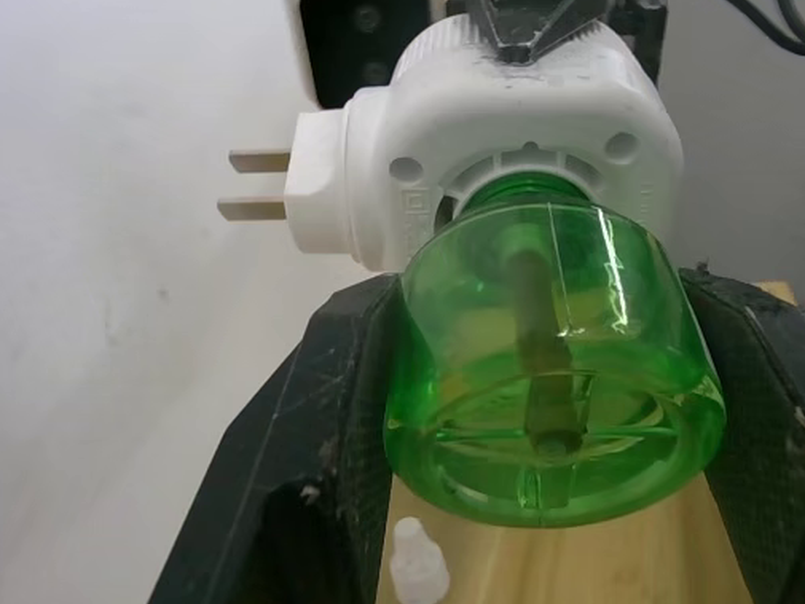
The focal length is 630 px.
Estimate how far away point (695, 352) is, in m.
0.074
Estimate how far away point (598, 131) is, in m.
0.103
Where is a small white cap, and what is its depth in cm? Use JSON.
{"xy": [418, 568], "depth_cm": 28.7}
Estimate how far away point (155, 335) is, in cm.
24.7
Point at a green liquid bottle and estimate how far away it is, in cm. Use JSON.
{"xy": [557, 392], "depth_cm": 7.3}
